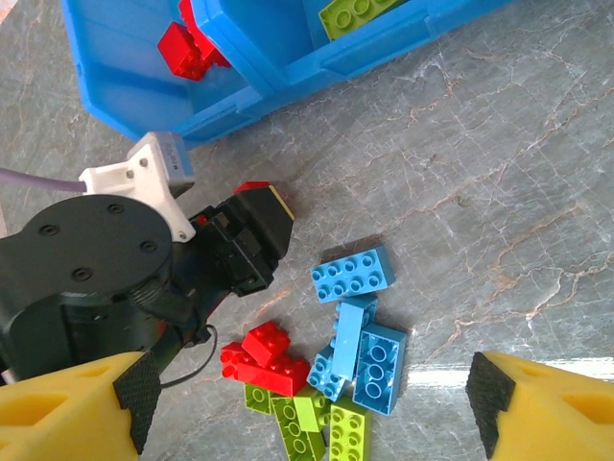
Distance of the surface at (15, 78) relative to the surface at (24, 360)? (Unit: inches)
25.2 in
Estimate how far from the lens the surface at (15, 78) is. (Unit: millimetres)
589 mm
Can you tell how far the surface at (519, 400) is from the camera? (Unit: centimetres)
7.2 cm
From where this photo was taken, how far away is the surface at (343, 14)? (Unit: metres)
0.288 m
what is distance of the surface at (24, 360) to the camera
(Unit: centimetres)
14.2 cm
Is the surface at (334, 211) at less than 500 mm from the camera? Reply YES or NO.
YES
